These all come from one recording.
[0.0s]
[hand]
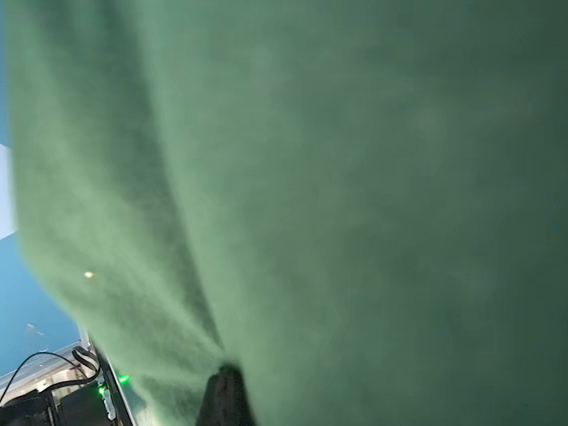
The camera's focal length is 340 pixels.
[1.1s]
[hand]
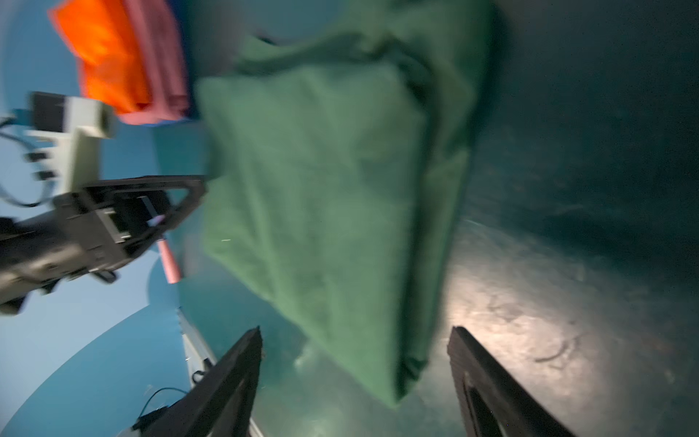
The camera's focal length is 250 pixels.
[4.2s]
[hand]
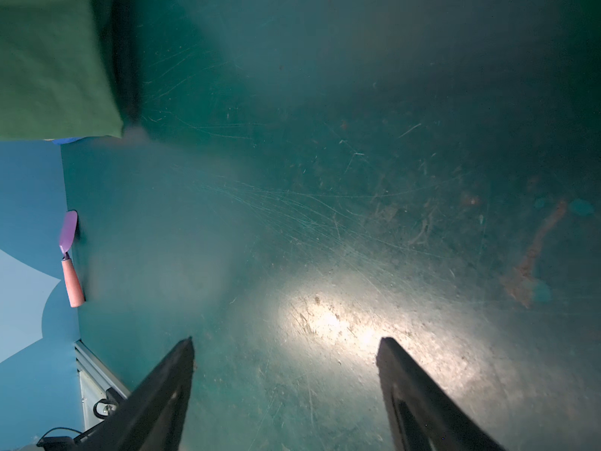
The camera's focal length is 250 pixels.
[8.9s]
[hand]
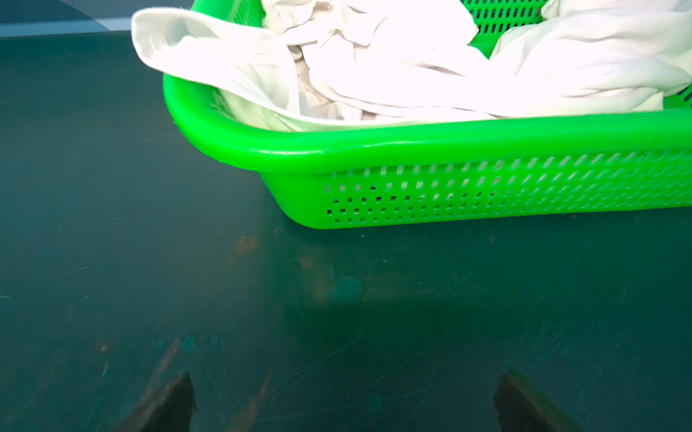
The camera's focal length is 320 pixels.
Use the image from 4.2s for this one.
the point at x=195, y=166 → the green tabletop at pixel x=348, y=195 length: 18 centimetres
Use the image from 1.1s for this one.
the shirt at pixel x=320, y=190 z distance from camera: 15 centimetres
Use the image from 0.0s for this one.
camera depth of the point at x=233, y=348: 9 centimetres
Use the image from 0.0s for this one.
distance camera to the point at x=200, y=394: 10 centimetres
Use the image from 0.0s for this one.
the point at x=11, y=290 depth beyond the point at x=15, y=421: 21 centimetres
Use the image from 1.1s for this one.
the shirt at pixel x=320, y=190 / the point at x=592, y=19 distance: 13 centimetres
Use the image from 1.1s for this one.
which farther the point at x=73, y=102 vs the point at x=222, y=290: the point at x=222, y=290
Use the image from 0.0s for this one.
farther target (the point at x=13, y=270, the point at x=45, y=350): the point at x=45, y=350
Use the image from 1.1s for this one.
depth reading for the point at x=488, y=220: 12 centimetres
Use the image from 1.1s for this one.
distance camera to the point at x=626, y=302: 9 centimetres
